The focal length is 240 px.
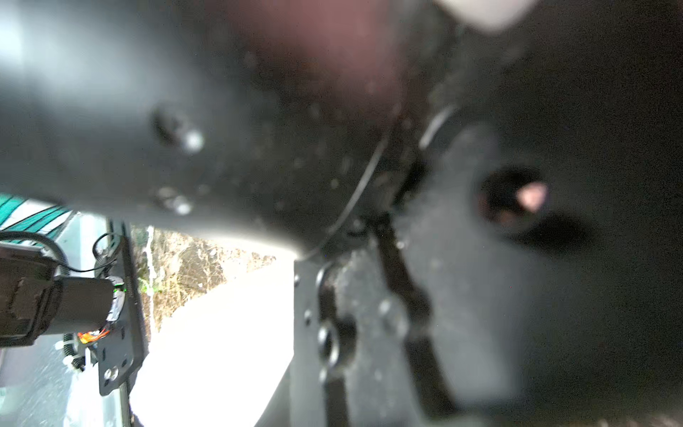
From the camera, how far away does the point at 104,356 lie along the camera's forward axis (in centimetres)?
30.4

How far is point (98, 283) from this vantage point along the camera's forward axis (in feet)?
0.996

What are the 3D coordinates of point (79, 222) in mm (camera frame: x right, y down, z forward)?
(-473, 5, 435)

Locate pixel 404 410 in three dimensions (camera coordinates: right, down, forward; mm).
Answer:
(9, 23, 31)

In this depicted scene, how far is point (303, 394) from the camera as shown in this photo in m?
0.043

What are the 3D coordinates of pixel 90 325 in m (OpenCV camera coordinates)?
(-0.303, 0.122, 0.291)

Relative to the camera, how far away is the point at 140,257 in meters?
0.330

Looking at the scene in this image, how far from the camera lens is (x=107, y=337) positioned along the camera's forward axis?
30.9 cm

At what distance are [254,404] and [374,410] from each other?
0.173m

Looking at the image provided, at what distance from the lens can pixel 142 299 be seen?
1.011ft

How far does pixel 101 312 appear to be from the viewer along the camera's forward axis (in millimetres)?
296

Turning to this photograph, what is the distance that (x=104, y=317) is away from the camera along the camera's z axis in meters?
0.298

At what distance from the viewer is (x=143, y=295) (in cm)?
30.8
